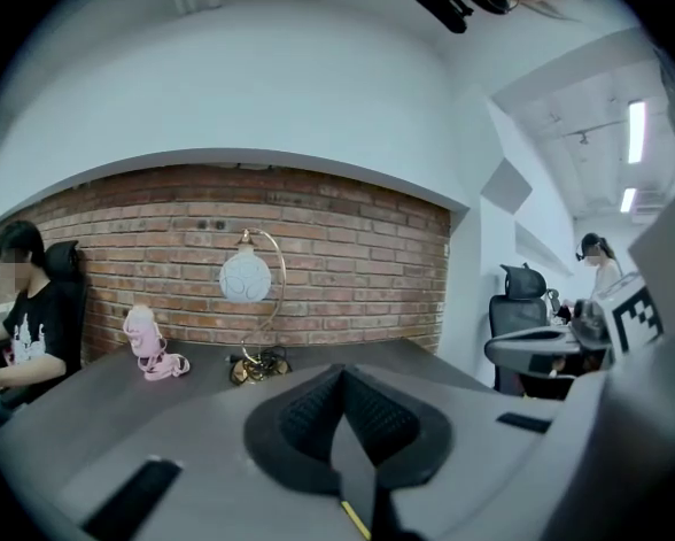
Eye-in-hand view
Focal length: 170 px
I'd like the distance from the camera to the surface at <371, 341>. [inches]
27.8 in.
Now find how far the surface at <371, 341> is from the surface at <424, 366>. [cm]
25.7 cm.
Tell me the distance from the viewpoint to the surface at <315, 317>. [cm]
64.9 cm.
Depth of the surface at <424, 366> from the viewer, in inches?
19.5 in.
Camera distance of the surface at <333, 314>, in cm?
66.8 cm.
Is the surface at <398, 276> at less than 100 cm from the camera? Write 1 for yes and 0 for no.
1
